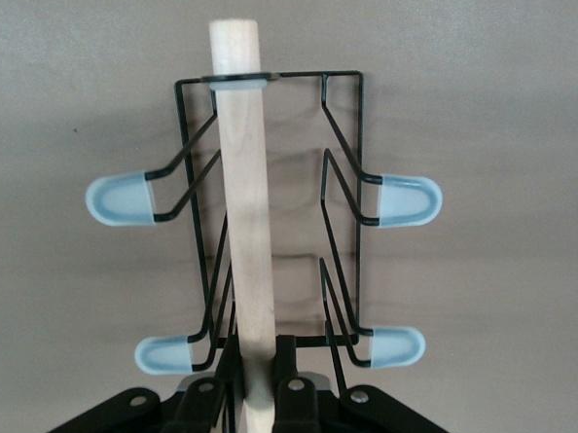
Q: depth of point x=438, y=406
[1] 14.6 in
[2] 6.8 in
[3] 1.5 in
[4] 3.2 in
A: 1
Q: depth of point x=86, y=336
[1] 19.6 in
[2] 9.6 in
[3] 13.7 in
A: 3
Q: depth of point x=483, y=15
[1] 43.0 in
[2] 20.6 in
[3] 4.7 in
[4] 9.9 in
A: 4
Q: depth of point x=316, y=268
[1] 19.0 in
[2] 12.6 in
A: 2
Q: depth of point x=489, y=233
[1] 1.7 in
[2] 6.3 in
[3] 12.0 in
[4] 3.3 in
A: 3
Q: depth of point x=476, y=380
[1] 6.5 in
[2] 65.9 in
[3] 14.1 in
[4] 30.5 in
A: 3
